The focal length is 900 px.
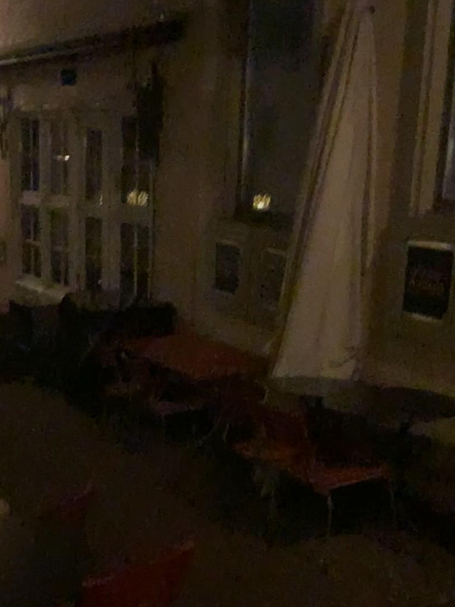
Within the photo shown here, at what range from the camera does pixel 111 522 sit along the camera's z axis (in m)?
4.65

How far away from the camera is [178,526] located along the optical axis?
15.2 ft

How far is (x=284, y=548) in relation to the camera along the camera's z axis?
14.5 feet

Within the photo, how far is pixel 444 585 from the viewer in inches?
155
